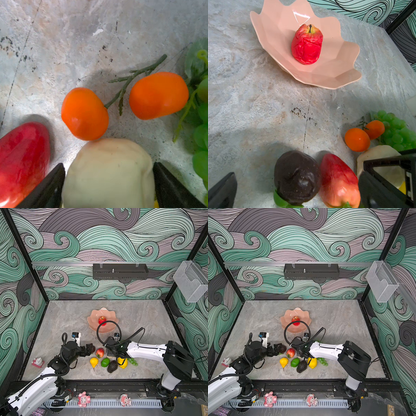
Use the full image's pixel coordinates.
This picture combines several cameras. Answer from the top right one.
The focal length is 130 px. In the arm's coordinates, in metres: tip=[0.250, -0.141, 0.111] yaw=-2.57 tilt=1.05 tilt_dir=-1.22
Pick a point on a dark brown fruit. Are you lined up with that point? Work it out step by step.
Dark brown fruit: at (296, 178)
Going straight down, the gripper lands at: (275, 181)
Gap right in the image ~ 0.019 m
Gap up in the image ~ 0.002 m
Image right, in the arm's axes = (cos(yaw), sin(yaw)) = (cos(-2.57), sin(-2.57)) = (-0.841, -0.541)
Image up, in the arm's axes = (-sin(yaw), cos(yaw)) = (0.541, -0.841)
Move = gap right * image right + gap up * image up = 0.019 * (-0.841, -0.541) + 0.002 * (0.541, -0.841) = (-0.015, -0.012) m
New position = tip + move = (0.250, -0.141) + (-0.015, -0.012) = (0.235, -0.153) m
Length of the move = sqrt((-0.015)**2 + (-0.012)**2) = 0.019 m
Lined up (within 0.02 m)? 0.019 < 0.02, so yes
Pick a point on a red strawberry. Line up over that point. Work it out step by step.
Red strawberry: at (338, 181)
Going straight down, the gripper lands at: (275, 181)
Gap right in the image ~ 0.080 m
Gap up in the image ~ -0.001 m
Image right, in the arm's axes = (cos(yaw), sin(yaw)) = (cos(-2.57), sin(-2.57)) = (-0.841, -0.541)
Image up, in the arm's axes = (-sin(yaw), cos(yaw)) = (0.541, -0.841)
Move = gap right * image right + gap up * image up = 0.080 * (-0.841, -0.541) + (-0.001) * (0.541, -0.841) = (-0.068, -0.042) m
New position = tip + move = (0.250, -0.141) + (-0.068, -0.042) = (0.182, -0.183) m
Length of the move = sqrt((-0.068)**2 + (-0.042)**2) = 0.080 m
Lined up already (within 0.02 m)? 0.080 >= 0.02, so no
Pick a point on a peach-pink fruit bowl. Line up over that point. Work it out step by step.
Peach-pink fruit bowl: at (334, 72)
Going straight down, the gripper lands at: (275, 181)
Gap right in the image ~ 0.127 m
Gap up in the image ~ 0.213 m
Image right, in the arm's axes = (cos(yaw), sin(yaw)) = (cos(-2.57), sin(-2.57)) = (-0.841, -0.541)
Image up, in the arm's axes = (-sin(yaw), cos(yaw)) = (0.541, -0.841)
Move = gap right * image right + gap up * image up = 0.127 * (-0.841, -0.541) + 0.213 * (0.541, -0.841) = (0.008, -0.248) m
New position = tip + move = (0.250, -0.141) + (0.008, -0.248) = (0.258, -0.389) m
Length of the move = sqrt(0.008**2 + (-0.248)**2) = 0.248 m
Lined up already (within 0.02 m)? 0.248 >= 0.02, so no
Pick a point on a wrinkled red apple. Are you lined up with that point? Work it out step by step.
Wrinkled red apple: at (307, 45)
Going straight down, the gripper lands at: (275, 181)
Gap right in the image ~ 0.040 m
Gap up in the image ~ 0.225 m
Image right, in the arm's axes = (cos(yaw), sin(yaw)) = (cos(-2.57), sin(-2.57)) = (-0.841, -0.541)
Image up, in the arm's axes = (-sin(yaw), cos(yaw)) = (0.541, -0.841)
Move = gap right * image right + gap up * image up = 0.040 * (-0.841, -0.541) + 0.225 * (0.541, -0.841) = (0.088, -0.211) m
New position = tip + move = (0.250, -0.141) + (0.088, -0.211) = (0.338, -0.352) m
Length of the move = sqrt(0.088**2 + (-0.211)**2) = 0.229 m
Lined up (within 0.02 m)? 0.229 >= 0.02, so no
